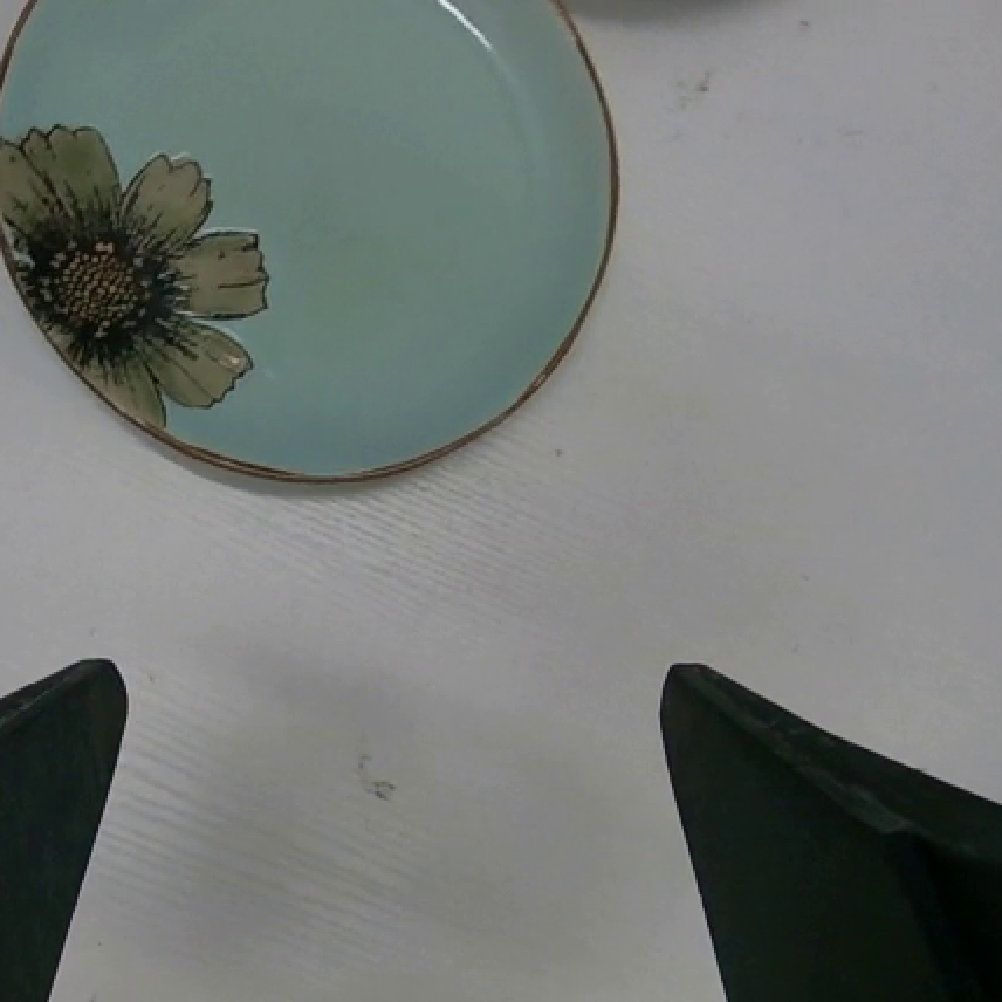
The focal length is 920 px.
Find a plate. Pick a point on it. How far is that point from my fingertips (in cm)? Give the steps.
Where the fingertips would meet: pixel (392, 681), depth ≈ 14.9 cm
Plate: pixel (303, 228), depth ≈ 29.9 cm
Forward = object depth - fingertip depth = 29.9 - 14.9 = 15.0 cm
Right of the fingertips ≈ -3.5 cm
Down from the fingertips ≈ -13.1 cm
Total distance = √(forward² + right² + down²) = √(15.0² + (-3.5)² + (-13.1)²) = 20.2 cm
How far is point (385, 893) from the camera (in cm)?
30.5
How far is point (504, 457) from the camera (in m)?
0.312
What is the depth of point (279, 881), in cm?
30.0
